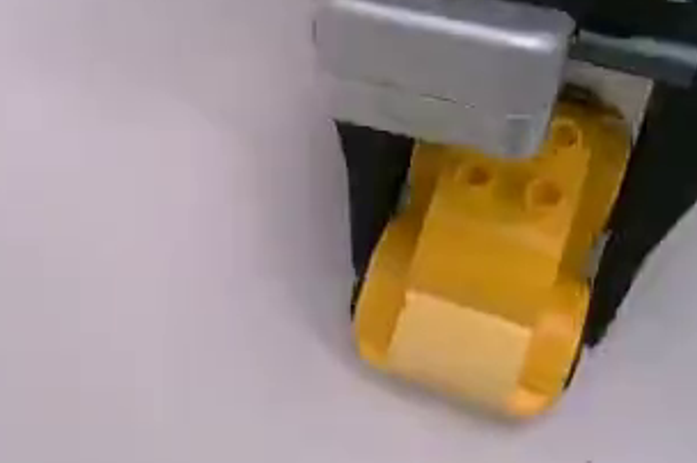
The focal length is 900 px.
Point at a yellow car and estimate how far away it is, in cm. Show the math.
Location: (482, 271)
Opposite edges: (388, 220), (593, 270)
Size in the image = sqrt((593 - 388)**2 + (270 - 220)**2) = 211 px
Real size ~ 5.3 cm
Distance from the camera = focal length * real size / size in the image = 900 * 5.3 / 211 = 22.6 cm
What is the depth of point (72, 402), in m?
0.263
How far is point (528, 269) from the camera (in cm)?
21.6
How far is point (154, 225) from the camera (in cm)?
28.1
